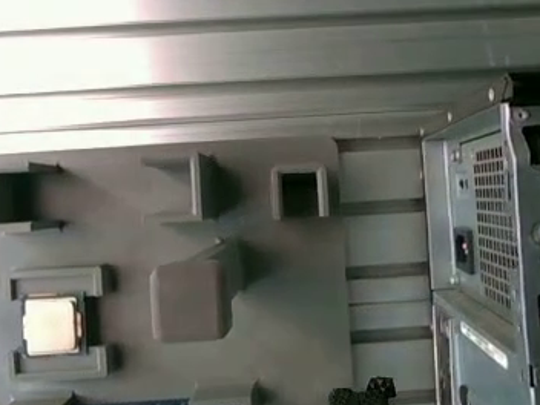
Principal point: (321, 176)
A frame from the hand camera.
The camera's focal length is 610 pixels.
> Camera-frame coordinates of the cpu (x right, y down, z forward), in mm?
(-157, 88, 354)
